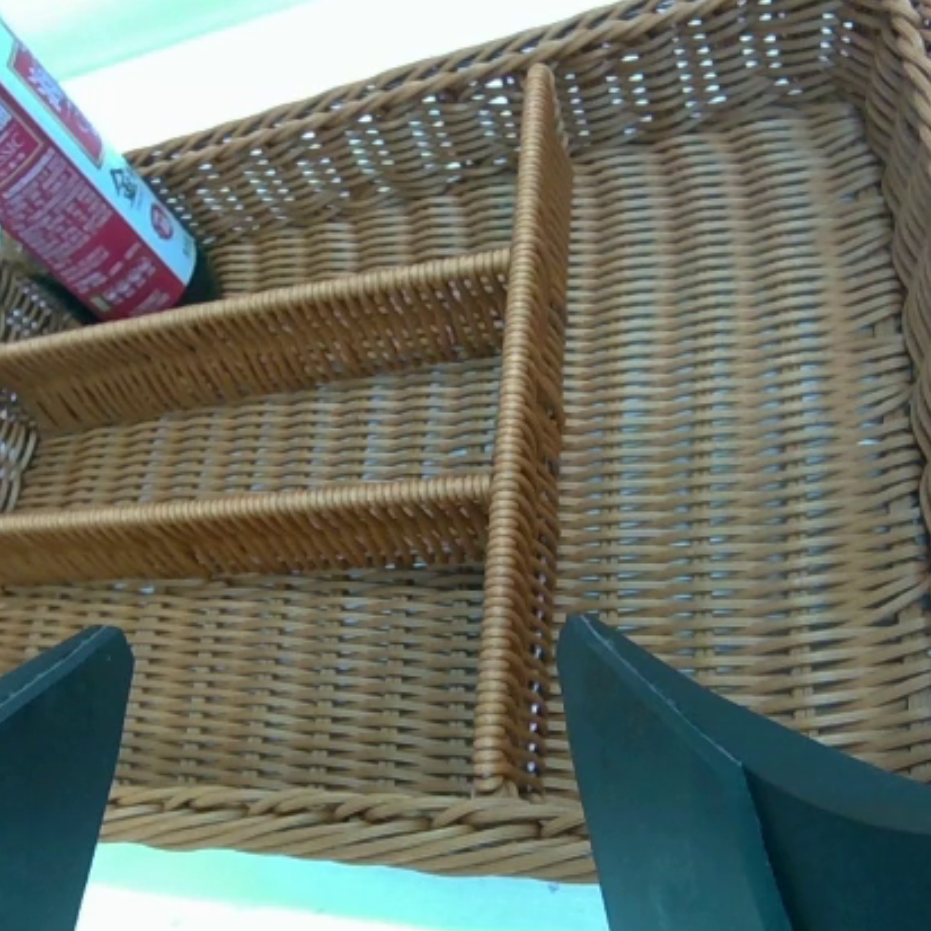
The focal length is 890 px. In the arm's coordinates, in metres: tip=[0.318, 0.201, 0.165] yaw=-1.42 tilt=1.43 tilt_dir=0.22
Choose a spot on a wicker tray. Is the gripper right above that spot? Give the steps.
Wicker tray: at (821, 483)
Where the gripper would land: (501, 769)
Error right in the picture ≈ 0.092 m
Error up in the picture ≈ 0.085 m
Picture right, in the arm's axes = (cos(yaw), sin(yaw)) = (cos(-1.42), sin(-1.42)) = (0.150, -0.989)
Picture up, in the arm's axes = (-sin(yaw), cos(yaw)) = (0.989, 0.150)
Move = error right × picture right + error up × picture up = 0.092 × (0.150, -0.989) + 0.085 × (0.989, 0.150) = (0.098, -0.078) m
Goal = tip + move = (0.318, 0.201) + (0.098, -0.078) = (0.416, 0.123) m
Length of the move = √(0.098² + (-0.078)²) = 0.125 m
Lined up (within 0.02 m)? 0.125 ≥ 0.02, so no
